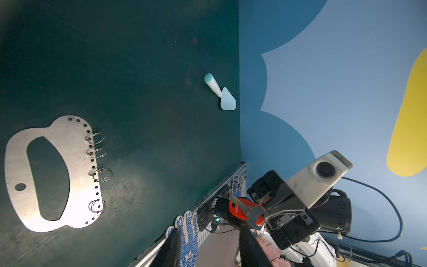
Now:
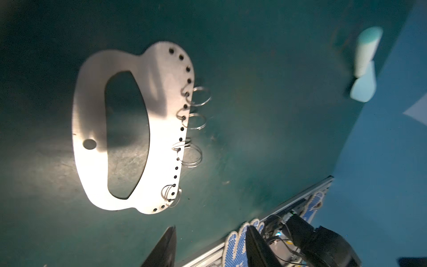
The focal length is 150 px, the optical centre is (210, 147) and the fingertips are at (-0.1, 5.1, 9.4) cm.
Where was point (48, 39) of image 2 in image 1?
out of view
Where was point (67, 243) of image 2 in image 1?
out of view
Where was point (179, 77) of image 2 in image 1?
[80, 131]
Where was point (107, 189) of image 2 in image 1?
[40, 216]
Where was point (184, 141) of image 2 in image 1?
[97, 167]
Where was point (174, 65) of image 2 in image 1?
[74, 125]
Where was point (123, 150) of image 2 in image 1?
[48, 185]
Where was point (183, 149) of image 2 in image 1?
[97, 173]
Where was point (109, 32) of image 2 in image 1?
[24, 120]
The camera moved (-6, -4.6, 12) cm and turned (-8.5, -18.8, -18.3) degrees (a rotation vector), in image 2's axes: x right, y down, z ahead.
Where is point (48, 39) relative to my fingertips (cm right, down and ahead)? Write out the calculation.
In image 1: out of view, so can't triangulate
Estimated depth ≈ 8.1 cm
Right of the camera ≈ -8.8 cm
Down from the camera ≈ -5.5 cm
Offset = (right, down, depth) - fingertips = (-8.8, -5.5, 8.1) - (-0.1, 5.1, 9.4) = (-8.7, -10.6, -1.3) cm
Between the fingers? no
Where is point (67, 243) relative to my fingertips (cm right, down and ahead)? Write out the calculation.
In image 1: out of view, so can't triangulate
Estimated depth ≈ 12.7 cm
Right of the camera ≈ -12.2 cm
Down from the camera ≈ 7.6 cm
Offset = (right, down, depth) - fingertips = (-12.2, 7.6, 12.7) - (-0.1, 5.1, 9.4) = (-12.1, 2.5, 3.3) cm
Between the fingers? no
